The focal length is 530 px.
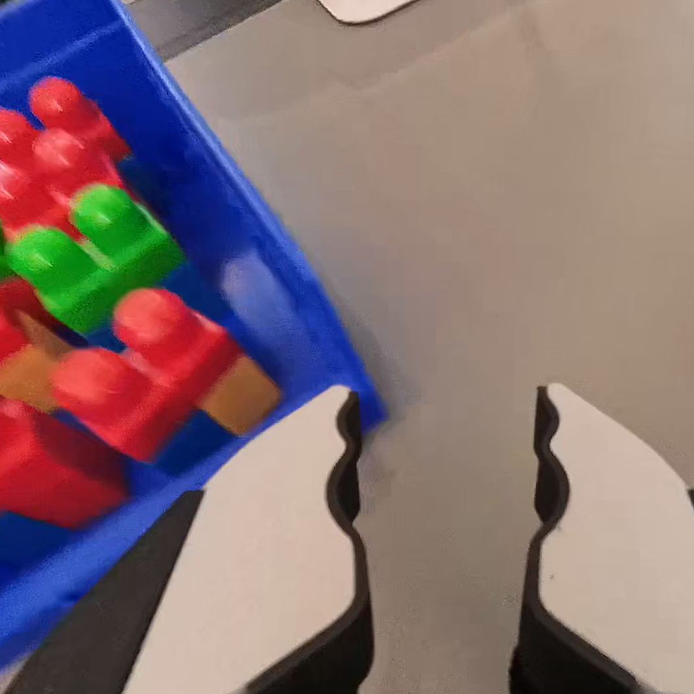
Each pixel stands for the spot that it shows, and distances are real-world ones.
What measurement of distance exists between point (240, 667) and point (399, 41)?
0.45 meters

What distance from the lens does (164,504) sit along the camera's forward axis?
0.21 metres

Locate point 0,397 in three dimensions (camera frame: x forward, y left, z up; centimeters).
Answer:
(31.2, 17.0, -3.1)

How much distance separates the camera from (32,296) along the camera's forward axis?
346 millimetres

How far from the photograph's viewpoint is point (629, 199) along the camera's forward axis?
0.28 m

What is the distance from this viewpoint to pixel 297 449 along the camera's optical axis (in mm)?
104

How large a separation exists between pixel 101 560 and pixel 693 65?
408mm

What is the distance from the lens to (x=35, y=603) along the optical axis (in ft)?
0.69

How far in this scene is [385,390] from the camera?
0.27m

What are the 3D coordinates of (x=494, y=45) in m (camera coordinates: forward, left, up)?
(0.391, -0.108, 0.203)

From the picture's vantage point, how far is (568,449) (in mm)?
93

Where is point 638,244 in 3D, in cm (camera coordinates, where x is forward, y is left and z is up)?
(26.3, -15.3, 5.2)

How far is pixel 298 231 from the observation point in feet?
1.15

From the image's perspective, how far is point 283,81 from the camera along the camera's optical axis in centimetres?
44.4
